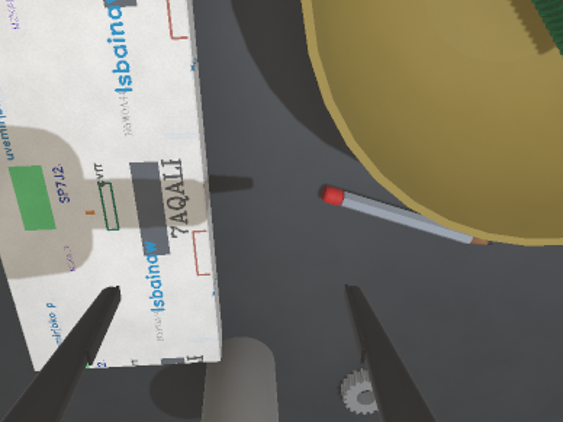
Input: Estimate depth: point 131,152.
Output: Approximately 213 millimetres
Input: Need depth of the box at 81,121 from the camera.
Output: Approximately 206 millimetres
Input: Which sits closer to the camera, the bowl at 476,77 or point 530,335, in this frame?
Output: The bowl at 476,77
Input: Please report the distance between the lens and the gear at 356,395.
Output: Approximately 302 millimetres
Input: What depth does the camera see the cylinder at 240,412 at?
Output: Approximately 242 millimetres
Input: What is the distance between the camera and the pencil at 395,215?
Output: Approximately 252 millimetres
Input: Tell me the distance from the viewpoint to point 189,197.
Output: Approximately 224 millimetres
